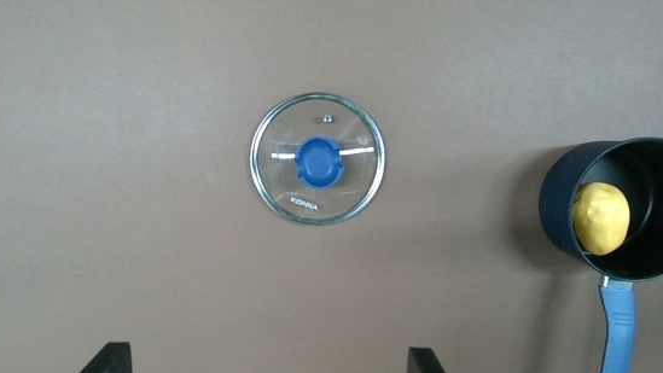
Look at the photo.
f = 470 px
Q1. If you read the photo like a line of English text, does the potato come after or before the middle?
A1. After.

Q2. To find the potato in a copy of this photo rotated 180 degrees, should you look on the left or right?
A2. Left.

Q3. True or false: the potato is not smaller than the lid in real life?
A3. False.

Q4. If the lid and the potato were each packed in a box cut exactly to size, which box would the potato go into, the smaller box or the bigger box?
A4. The smaller box.

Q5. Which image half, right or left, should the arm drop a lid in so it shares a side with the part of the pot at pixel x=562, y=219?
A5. Right.

